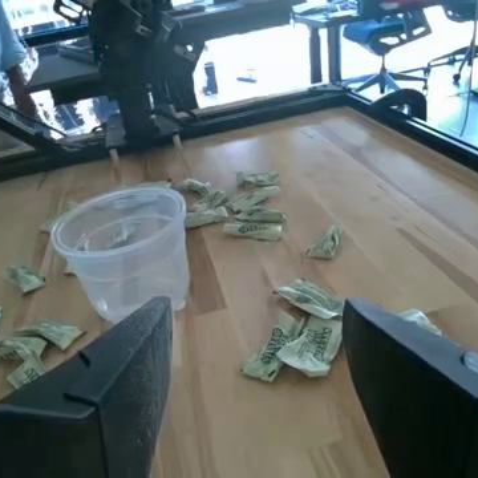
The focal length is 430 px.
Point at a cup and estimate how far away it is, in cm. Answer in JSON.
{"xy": [122, 252], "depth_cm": 29.7}
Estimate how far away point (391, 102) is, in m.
0.66
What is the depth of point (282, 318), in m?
0.34
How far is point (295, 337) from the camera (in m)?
0.32
